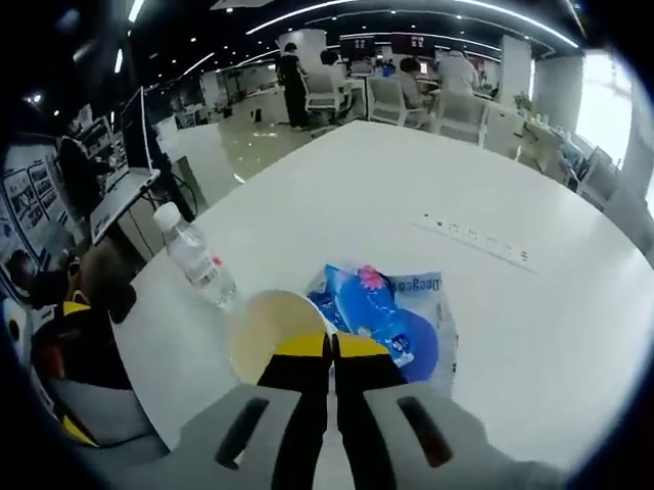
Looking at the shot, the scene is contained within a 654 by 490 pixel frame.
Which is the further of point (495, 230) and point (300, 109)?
point (300, 109)

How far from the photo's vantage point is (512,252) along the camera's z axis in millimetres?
309

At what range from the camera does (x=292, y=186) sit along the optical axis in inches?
20.65

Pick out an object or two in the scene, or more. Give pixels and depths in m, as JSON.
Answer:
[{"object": "cup", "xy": [268, 332], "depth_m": 0.135}, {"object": "bottle", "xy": [196, 260], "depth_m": 0.229}, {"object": "packet", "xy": [394, 316], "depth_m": 0.215}]

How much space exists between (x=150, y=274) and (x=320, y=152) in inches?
23.52

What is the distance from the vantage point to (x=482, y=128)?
4.585 ft

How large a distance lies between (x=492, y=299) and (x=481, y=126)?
6.406 feet

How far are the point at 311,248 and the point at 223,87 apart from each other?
6177mm

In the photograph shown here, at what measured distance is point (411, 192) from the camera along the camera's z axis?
0.46 meters

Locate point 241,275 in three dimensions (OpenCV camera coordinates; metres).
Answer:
(-0.152, 0.059, 0.344)

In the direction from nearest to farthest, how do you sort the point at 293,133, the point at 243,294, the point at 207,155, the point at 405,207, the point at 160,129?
the point at 243,294, the point at 405,207, the point at 207,155, the point at 160,129, the point at 293,133

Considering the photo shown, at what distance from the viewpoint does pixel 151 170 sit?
39.7cm

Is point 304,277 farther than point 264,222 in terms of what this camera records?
No

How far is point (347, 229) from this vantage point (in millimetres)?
396

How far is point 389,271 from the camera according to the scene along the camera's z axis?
32.2cm

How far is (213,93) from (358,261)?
630.5 centimetres

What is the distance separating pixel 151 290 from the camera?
32.8 cm

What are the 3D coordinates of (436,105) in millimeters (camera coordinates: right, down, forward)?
(969, -1236, 1518)
